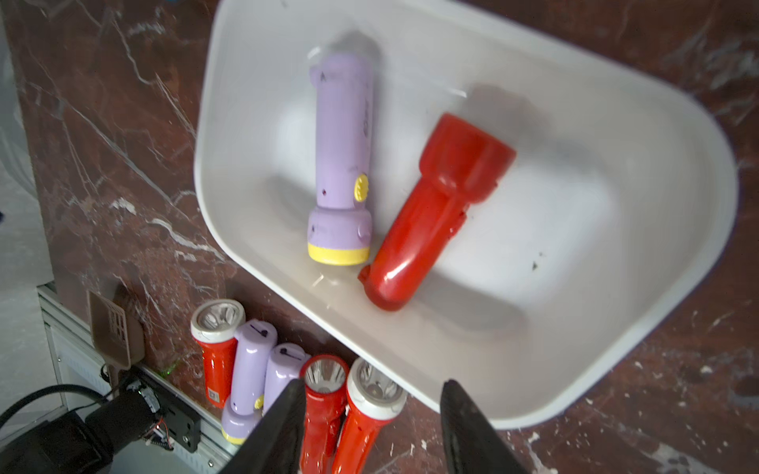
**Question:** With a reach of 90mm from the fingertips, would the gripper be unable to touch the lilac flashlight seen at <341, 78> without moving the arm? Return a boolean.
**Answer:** True

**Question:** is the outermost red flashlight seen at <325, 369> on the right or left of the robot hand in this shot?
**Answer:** Left

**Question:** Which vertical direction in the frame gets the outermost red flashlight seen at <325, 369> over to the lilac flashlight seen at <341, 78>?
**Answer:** Up

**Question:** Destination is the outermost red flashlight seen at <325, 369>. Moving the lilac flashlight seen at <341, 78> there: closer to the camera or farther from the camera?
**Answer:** Farther

